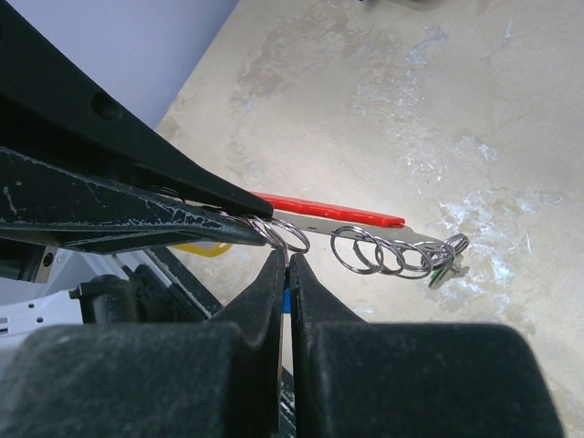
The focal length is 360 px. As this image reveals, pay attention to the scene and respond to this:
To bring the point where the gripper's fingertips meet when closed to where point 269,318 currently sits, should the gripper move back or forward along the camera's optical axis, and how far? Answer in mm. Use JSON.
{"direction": "back", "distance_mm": 70}

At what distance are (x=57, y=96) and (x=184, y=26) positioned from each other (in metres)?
0.594

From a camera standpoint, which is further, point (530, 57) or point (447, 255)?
point (530, 57)

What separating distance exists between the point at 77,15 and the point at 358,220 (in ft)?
1.707

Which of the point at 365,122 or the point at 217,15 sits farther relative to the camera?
the point at 217,15

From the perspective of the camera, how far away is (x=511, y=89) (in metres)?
0.404

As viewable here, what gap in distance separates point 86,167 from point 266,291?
0.256 ft

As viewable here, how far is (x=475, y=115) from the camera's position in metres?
0.414

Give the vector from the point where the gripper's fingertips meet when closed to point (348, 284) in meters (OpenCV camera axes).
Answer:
(0.062, 0.057, 0.284)

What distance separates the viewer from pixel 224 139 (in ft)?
1.854

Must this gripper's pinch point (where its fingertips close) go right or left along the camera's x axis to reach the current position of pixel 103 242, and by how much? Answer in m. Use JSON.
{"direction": "left", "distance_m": 0.081}

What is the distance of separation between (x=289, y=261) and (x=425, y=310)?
0.306 metres

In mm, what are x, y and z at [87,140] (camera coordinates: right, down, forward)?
(-62, -25, 104)

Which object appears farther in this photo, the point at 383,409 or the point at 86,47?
the point at 86,47

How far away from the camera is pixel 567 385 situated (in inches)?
12.88

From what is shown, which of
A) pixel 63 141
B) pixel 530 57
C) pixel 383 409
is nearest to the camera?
pixel 383 409

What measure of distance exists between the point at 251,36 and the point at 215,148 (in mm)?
200

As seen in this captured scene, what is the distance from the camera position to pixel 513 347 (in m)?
0.034

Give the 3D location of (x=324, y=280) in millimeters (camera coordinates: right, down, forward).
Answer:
(33, 71, 446)

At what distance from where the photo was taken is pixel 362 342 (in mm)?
34

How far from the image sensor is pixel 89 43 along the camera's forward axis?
510mm

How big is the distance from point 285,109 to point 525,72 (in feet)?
1.001

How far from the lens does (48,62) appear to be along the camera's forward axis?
0.304 feet

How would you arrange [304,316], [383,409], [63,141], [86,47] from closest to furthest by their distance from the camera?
[383,409]
[304,316]
[63,141]
[86,47]

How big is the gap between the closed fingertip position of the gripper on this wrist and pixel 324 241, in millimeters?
310

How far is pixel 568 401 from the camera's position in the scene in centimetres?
32.4

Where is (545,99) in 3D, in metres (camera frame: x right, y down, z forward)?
(0.271, -0.136, 0.388)
